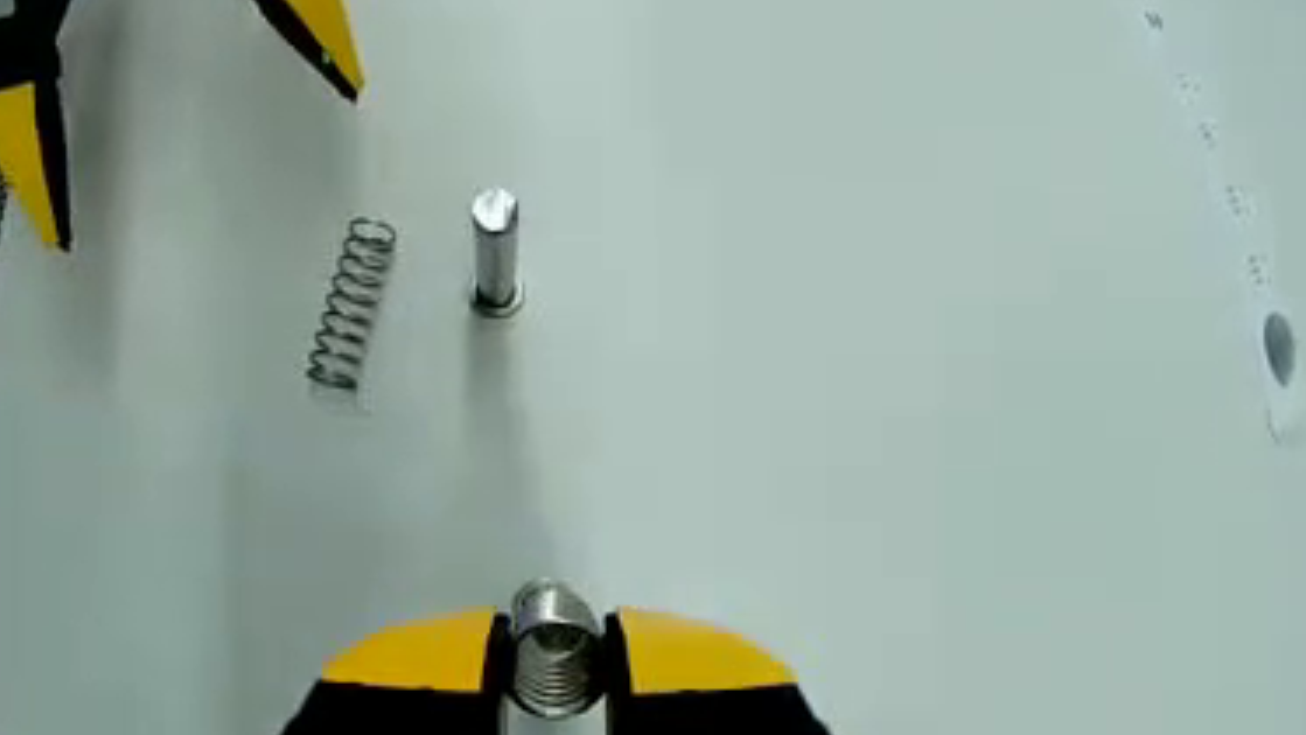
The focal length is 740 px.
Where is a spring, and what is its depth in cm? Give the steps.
Pixel: (362, 260)
Edge pixels: (328, 388), (374, 222)
Size in pixels = √((374 − 328)² + (388 − 222)²) = 172 px
True size ≈ 5.5 cm
Depth = focal length × true size ÷ size in pixels = 740 × 5.5 ÷ 172 = 23.7 cm
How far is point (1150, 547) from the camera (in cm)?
20.9
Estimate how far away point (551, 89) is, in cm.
26.1
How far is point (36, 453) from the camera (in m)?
0.195
